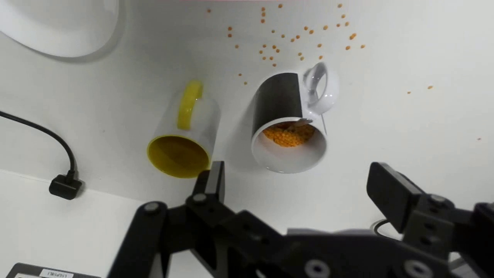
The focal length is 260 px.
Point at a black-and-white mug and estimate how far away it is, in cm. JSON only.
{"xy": [288, 101], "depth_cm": 29.9}
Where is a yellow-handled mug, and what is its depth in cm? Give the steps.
Position in the image: (180, 147)
Endpoints: (169, 174), (208, 98)
Span in pixels = √((208 − 169)² + (174 − 98)²) = 85 px
True span ≈ 11.9 cm
Depth = focal length × true span / span in pixels = 260 × 11.9 / 85 = 36.4 cm
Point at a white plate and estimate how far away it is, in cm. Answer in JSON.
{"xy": [62, 27], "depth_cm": 32.8}
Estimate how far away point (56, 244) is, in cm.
49.5
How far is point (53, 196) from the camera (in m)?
0.551
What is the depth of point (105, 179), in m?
0.549
